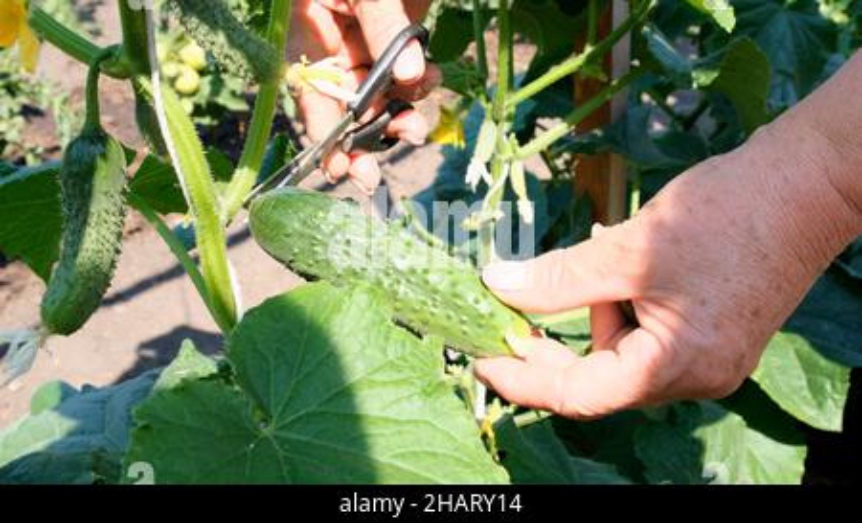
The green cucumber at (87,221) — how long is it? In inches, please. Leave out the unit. 4.2
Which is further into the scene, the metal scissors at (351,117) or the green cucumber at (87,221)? metal scissors
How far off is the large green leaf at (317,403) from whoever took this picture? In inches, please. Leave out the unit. 24.2
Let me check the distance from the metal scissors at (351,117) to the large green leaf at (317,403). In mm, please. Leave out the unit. 175
